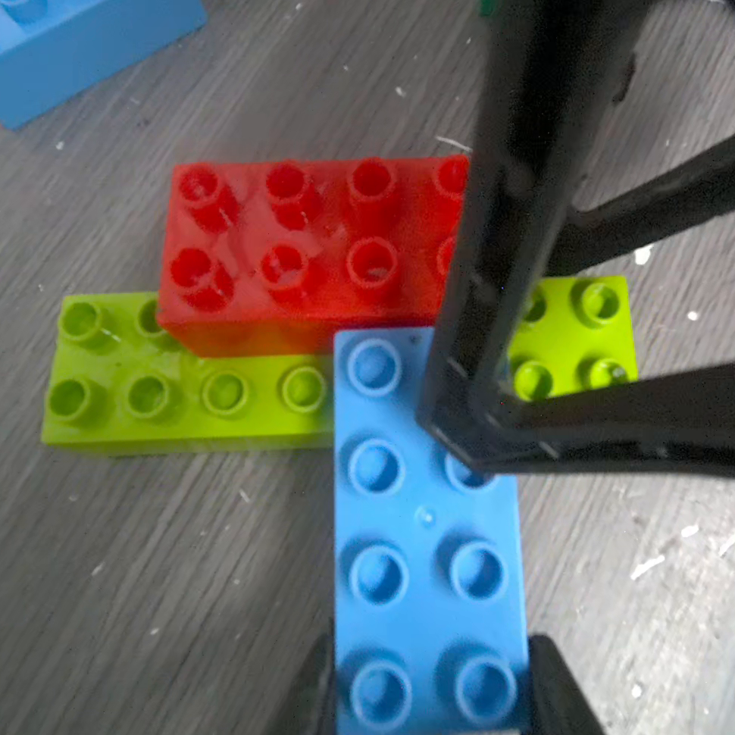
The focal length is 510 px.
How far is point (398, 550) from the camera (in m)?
0.08
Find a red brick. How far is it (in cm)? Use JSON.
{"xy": [314, 251], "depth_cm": 9.7}
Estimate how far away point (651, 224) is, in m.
0.10
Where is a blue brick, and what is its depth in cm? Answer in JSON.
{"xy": [425, 543], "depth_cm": 8.4}
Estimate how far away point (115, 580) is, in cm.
11.7
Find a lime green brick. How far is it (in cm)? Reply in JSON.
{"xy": [173, 409], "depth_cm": 10.3}
